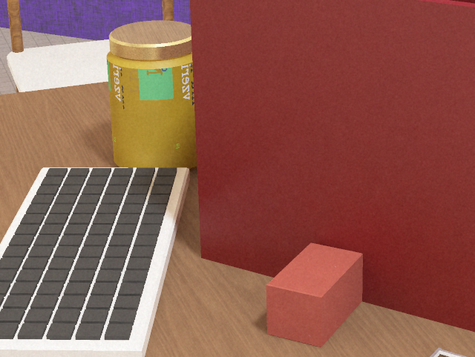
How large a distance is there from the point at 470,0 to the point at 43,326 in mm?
547

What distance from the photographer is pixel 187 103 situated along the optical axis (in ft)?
3.420

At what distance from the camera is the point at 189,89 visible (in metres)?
1.040

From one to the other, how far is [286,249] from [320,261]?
0.169ft

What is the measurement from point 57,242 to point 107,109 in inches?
13.15

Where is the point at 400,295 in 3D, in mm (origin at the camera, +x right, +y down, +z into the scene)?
(112, 80, 831)

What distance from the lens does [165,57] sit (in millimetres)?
1021

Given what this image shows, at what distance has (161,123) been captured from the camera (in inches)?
40.89

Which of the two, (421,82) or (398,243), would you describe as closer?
(421,82)

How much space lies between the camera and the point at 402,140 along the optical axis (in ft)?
2.582

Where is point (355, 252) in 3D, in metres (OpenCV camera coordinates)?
(0.082, 0.051, 0.835)

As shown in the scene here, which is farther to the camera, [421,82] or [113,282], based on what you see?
[113,282]

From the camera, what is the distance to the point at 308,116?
821 mm

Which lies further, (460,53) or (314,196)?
(314,196)

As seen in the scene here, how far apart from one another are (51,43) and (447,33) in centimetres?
399.3

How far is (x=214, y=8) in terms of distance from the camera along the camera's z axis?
83.2cm

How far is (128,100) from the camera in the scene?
103.7 centimetres
